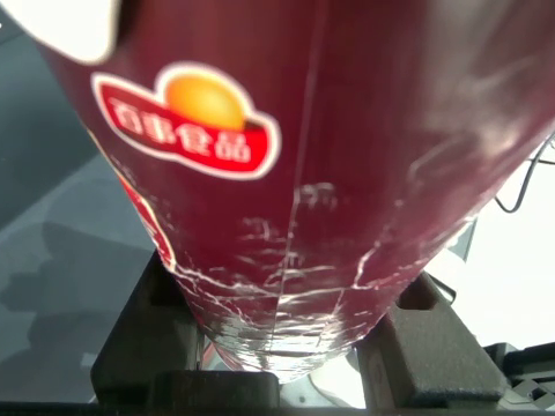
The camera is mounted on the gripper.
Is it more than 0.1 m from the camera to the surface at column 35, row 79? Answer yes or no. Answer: Yes
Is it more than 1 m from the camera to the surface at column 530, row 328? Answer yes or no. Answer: No
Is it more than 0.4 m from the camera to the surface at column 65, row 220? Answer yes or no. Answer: No
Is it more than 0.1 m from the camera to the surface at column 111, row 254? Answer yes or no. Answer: Yes
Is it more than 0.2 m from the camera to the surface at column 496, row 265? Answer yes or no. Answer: Yes
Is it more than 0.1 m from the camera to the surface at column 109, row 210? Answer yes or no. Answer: Yes
